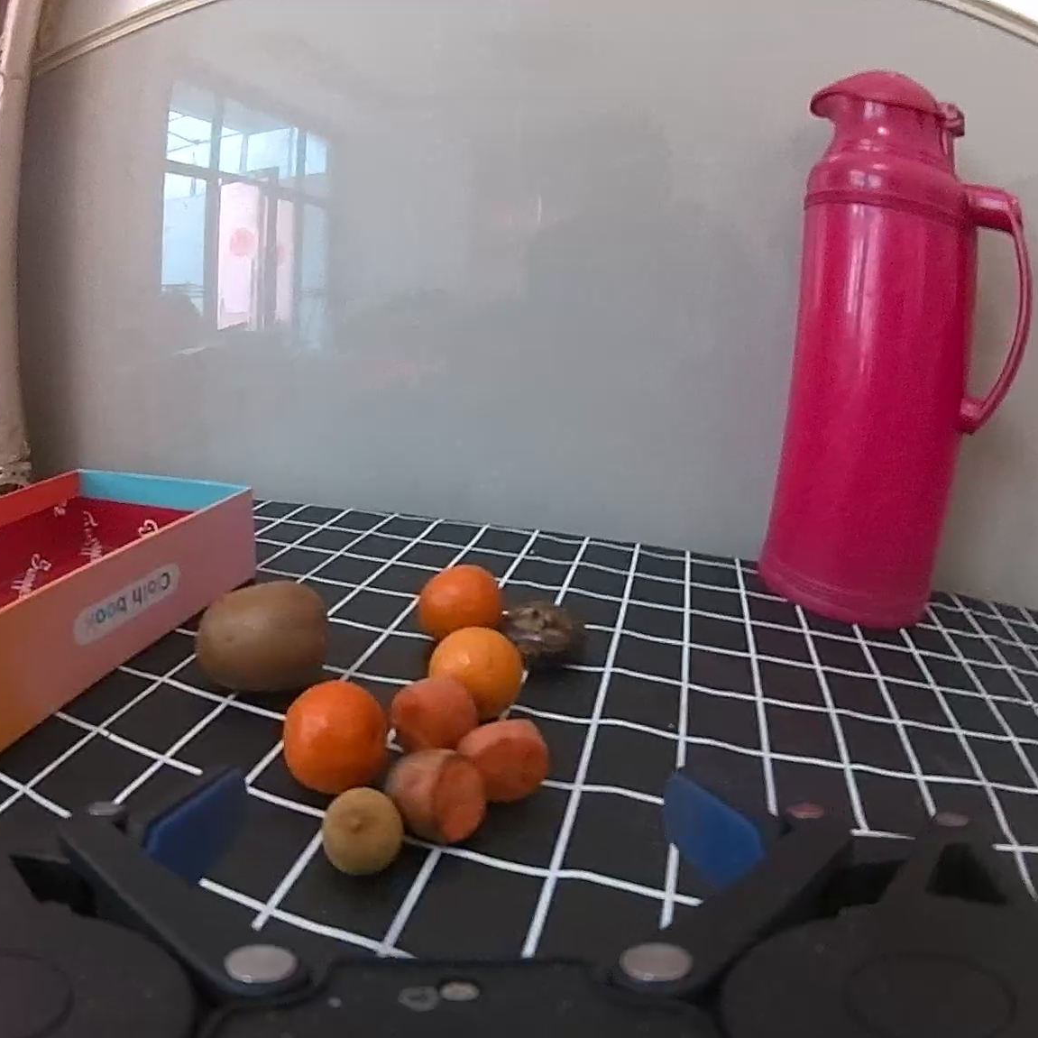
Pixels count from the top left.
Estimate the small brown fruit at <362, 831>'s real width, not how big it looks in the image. 2.7 cm
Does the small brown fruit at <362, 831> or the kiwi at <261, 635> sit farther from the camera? It's the kiwi.
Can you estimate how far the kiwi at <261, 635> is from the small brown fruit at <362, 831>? approx 11.4 cm
